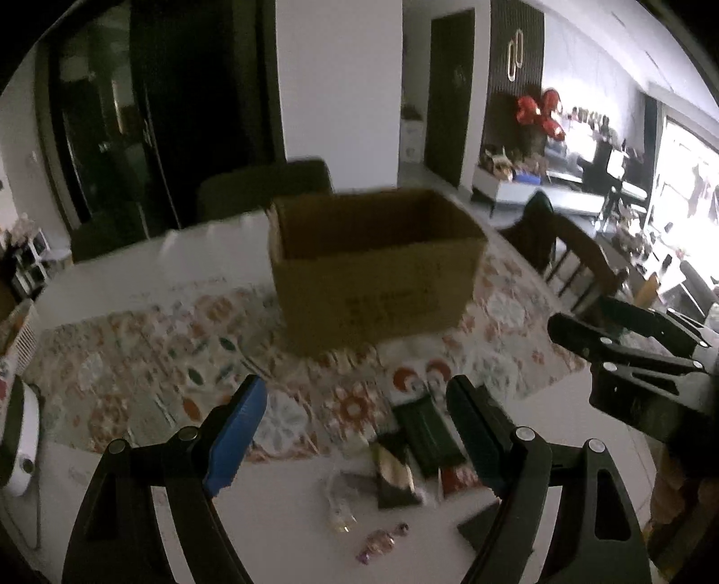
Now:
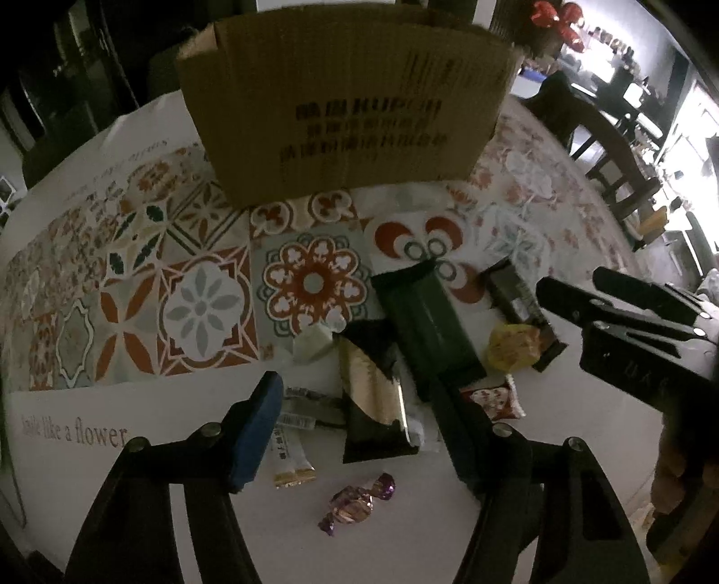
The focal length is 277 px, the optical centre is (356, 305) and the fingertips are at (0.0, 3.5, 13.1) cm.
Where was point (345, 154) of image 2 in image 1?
[373, 324]
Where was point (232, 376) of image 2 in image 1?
[300, 465]
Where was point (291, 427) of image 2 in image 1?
[342, 494]
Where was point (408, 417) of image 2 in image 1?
[415, 486]
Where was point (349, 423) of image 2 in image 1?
[380, 490]
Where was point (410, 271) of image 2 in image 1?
[416, 401]
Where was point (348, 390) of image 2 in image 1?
[378, 470]
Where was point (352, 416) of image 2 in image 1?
[381, 486]
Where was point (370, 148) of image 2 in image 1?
[390, 319]
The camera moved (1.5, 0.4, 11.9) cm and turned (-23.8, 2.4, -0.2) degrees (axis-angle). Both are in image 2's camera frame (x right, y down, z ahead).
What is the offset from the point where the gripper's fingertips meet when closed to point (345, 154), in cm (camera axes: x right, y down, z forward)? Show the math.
Same point in image 1: (373, 324)
Lens distortion: too large to triangulate
Depth ≈ 18.7 cm
Right of the camera ≈ -0.8 cm
Down from the camera ≈ -11.4 cm
From the fingertips = (right, down, depth) − fingertips = (-0.8, -11.4, 18.7) − (0.0, 3.5, 13.1) = (-0.8, -14.9, 5.6) cm
Would the fingertips close on that exact spot? no
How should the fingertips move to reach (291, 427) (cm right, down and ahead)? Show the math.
Same point in image 1: (342, 494)
Lens distortion: too large to triangulate
Depth ≈ 15.1 cm
Right of the camera ≈ -3.9 cm
Down from the camera ≈ 7.3 cm
From the fingertips = (right, down, depth) − fingertips = (-3.9, 7.3, 15.1) − (0.0, 3.5, 13.1) = (-3.9, 3.8, 2.0) cm
Would the fingertips close on that exact spot? no
